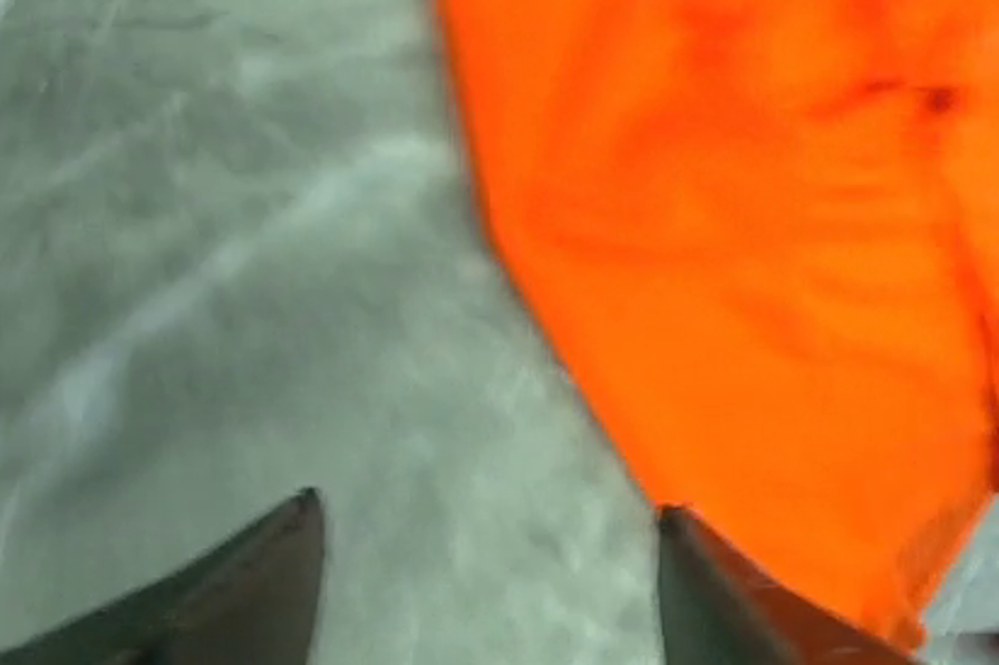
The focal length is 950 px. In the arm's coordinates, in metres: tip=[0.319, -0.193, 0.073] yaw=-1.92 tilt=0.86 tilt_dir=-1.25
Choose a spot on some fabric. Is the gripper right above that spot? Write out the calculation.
Fabric: pixel (762, 52)
Where the gripper would land: (273, 398)
Gap right in the picture: about 0.145 m
Gap up in the picture: about 0.067 m
Picture right, in the arm's axes = (cos(yaw), sin(yaw)) = (cos(-1.92), sin(-1.92)) = (-0.342, -0.940)
Picture up, in the arm's axes = (-sin(yaw), cos(yaw)) = (0.940, -0.342)
Move = gap right * picture right + gap up * picture up = 0.145 * (-0.342, -0.940) + 0.067 * (0.940, -0.342) = (0.013, -0.159) m
Target = tip + move = (0.319, -0.193) + (0.013, -0.159) = (0.332, -0.352) m
Length of the move = sqrt(0.013^2 + (-0.159)^2) = 0.160 m
Lined up (within 0.02 m)? 0.160 >= 0.02, so no
